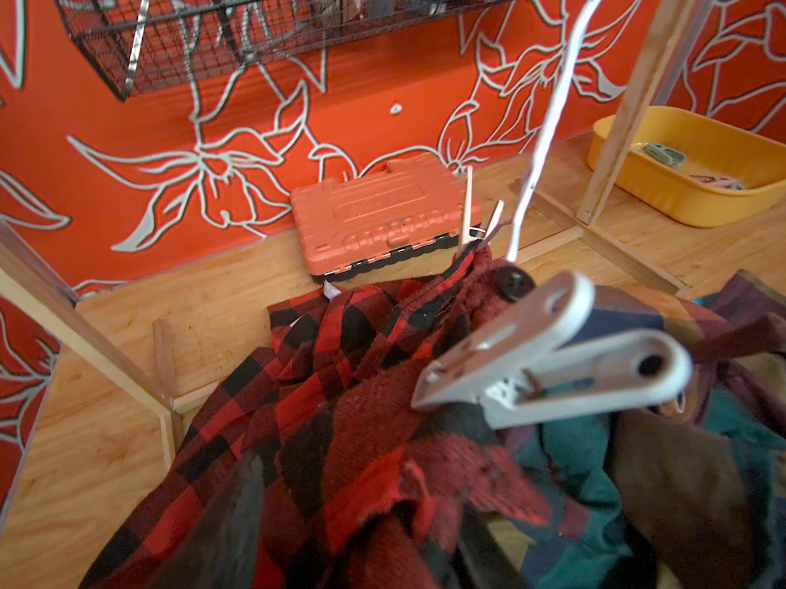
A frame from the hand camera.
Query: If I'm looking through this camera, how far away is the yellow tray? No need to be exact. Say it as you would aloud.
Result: Fifty-two centimetres.
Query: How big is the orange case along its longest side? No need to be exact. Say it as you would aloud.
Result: Twenty-six centimetres.
